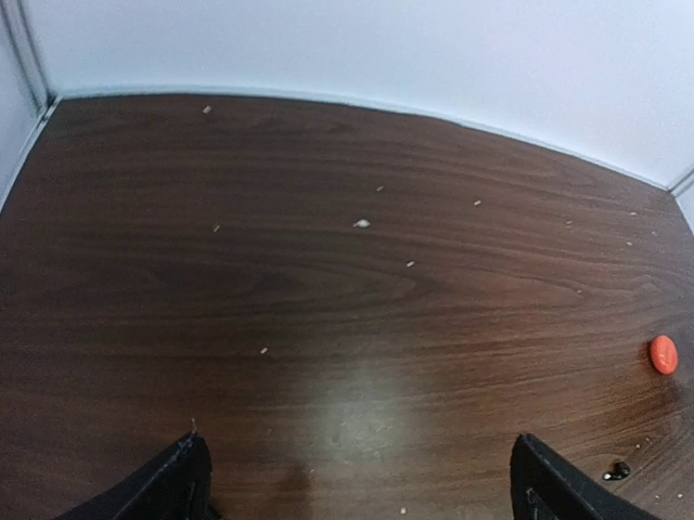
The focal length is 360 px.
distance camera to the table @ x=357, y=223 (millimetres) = 322
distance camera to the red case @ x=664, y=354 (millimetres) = 329
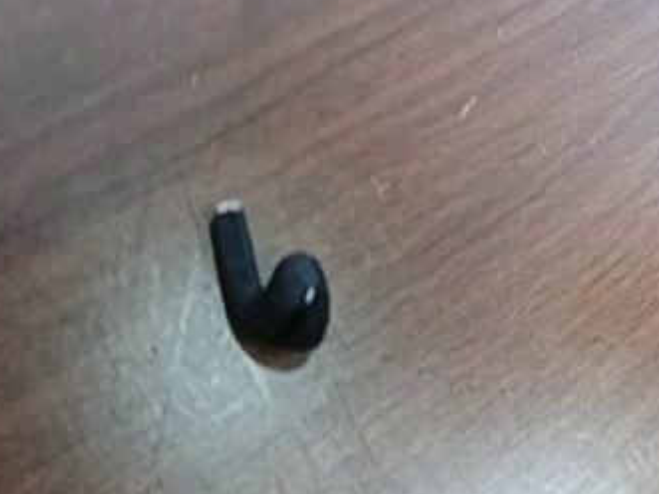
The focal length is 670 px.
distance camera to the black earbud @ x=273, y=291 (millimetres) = 120
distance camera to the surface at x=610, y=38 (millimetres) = 189
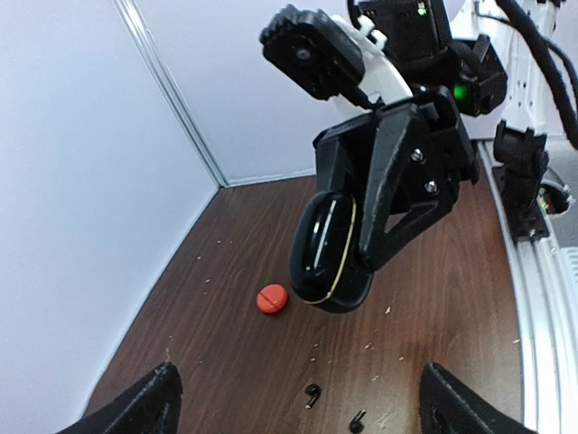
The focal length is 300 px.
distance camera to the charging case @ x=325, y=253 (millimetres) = 122
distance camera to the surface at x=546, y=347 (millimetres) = 265
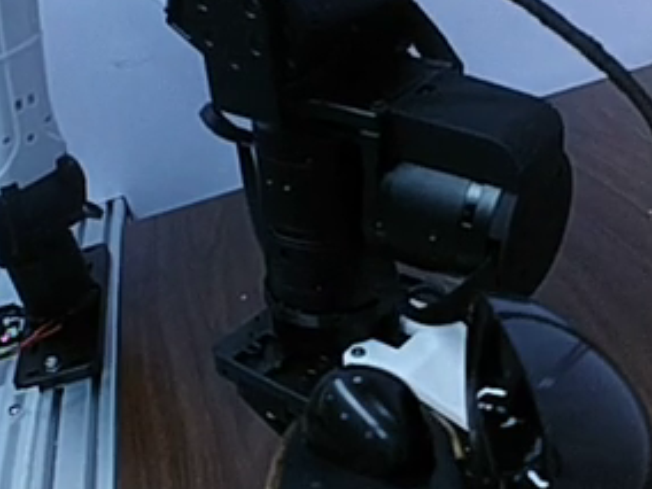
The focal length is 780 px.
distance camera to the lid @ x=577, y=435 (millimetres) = 81
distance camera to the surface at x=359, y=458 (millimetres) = 86
